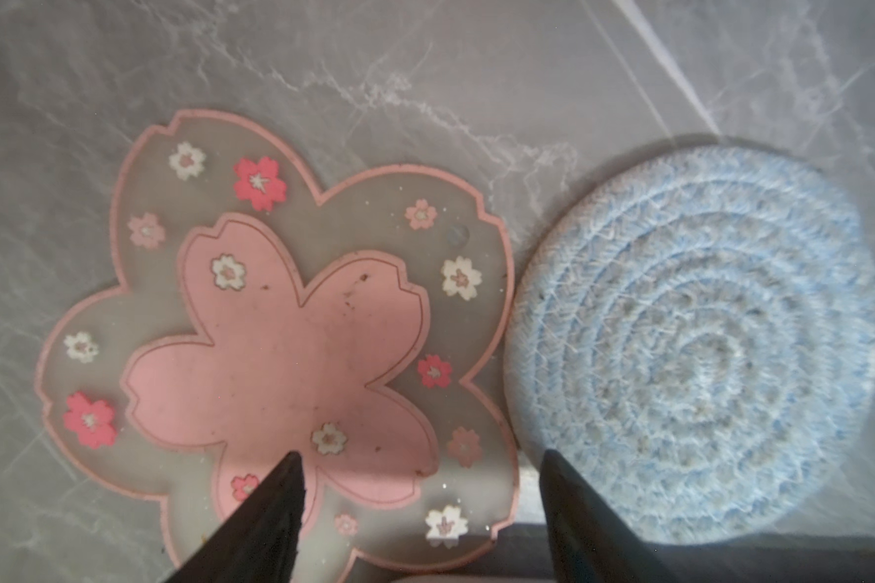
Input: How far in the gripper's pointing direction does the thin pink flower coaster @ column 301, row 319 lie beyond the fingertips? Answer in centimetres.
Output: About 3 centimetres.
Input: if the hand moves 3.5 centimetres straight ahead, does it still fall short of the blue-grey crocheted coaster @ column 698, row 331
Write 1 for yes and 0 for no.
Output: 0
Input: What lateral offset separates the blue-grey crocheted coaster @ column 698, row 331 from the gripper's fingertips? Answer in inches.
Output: Right by 3 inches.
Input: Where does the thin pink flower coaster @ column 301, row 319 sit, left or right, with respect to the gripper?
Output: Left.
